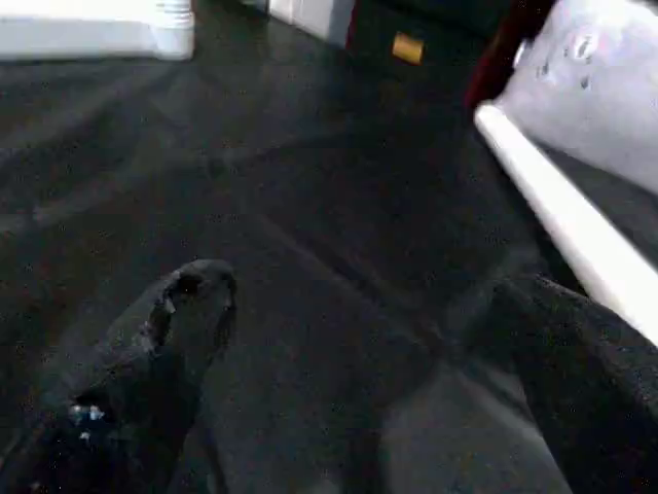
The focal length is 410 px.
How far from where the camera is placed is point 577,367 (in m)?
0.07

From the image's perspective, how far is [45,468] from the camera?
50 mm

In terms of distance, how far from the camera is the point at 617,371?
2.48 inches

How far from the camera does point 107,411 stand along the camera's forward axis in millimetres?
57

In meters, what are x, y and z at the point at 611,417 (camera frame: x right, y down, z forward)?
(0.044, 0.026, 0.064)

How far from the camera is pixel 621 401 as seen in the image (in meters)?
0.06

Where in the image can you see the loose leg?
(565, 220)

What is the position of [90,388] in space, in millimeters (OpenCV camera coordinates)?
(-33, 19, 57)

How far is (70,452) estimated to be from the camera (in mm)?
52

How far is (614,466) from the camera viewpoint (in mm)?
63

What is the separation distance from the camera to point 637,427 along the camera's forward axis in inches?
2.35
